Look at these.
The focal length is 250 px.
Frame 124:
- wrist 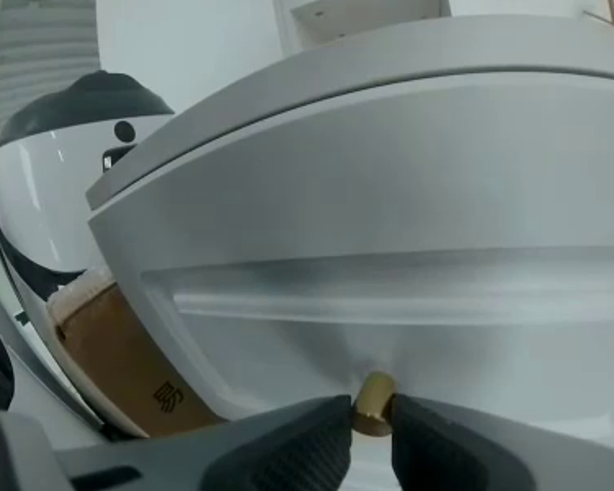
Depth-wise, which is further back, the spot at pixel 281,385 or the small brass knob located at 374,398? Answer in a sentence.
In this photo, of the spot at pixel 281,385 and the small brass knob located at 374,398, the more distant one is the spot at pixel 281,385.
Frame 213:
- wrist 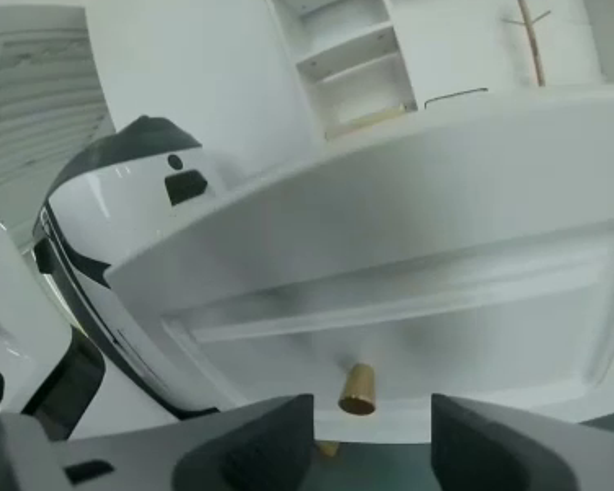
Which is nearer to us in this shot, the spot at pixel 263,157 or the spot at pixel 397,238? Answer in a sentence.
Of the spot at pixel 263,157 and the spot at pixel 397,238, nearest the camera position is the spot at pixel 397,238.
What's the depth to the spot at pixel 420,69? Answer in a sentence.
From the viewpoint of this photo, the spot at pixel 420,69 is 65.3 centimetres away.
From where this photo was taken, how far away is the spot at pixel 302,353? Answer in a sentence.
The spot at pixel 302,353 has a depth from the camera of 11.7 centimetres.
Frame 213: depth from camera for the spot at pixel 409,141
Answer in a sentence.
The camera is separated from the spot at pixel 409,141 by 6.6 centimetres.
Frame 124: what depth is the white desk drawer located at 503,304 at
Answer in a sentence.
The white desk drawer located at 503,304 has a depth from the camera of 7.8 centimetres.
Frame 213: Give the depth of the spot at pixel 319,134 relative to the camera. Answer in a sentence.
The spot at pixel 319,134 has a depth from the camera of 64.7 centimetres.
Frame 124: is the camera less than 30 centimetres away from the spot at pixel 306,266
Yes
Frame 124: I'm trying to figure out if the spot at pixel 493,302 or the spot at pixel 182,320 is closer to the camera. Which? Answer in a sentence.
Measured from the camera, the closer of the spot at pixel 493,302 and the spot at pixel 182,320 is the spot at pixel 493,302.
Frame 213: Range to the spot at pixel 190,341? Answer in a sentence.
Relative to the camera, the spot at pixel 190,341 sits at a depth of 16.0 centimetres.
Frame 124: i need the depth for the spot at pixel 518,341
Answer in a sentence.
The depth of the spot at pixel 518,341 is 7.7 centimetres.
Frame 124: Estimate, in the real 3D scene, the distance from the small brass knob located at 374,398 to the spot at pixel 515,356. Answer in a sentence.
The direct distance between the small brass knob located at 374,398 and the spot at pixel 515,356 works out to 6.8 centimetres.
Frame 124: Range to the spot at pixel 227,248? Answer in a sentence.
The estimated depth of the spot at pixel 227,248 from the camera is 12.5 centimetres.
